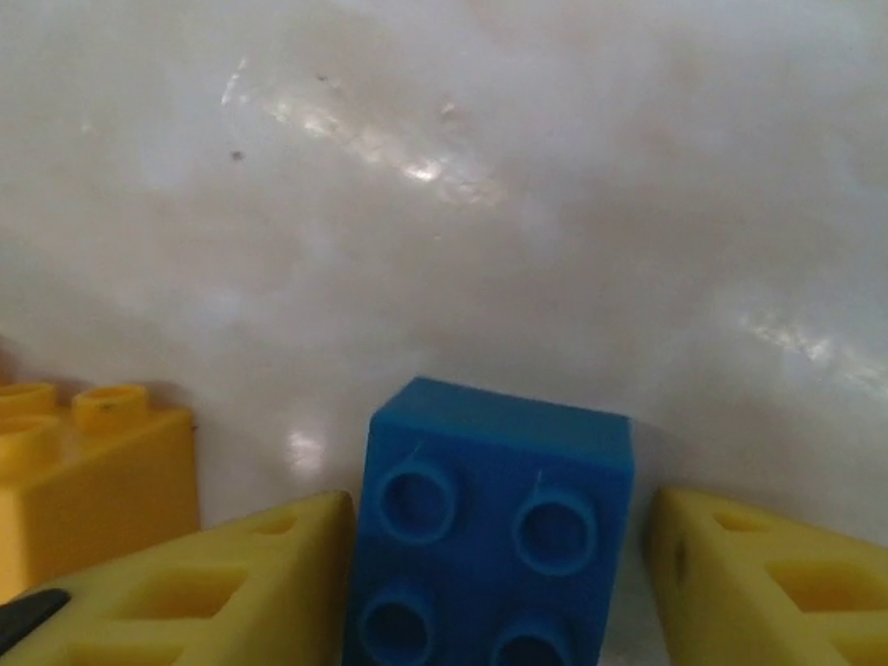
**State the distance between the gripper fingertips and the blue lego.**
The blue lego is located 1.8 cm from the end effector's fingertips.

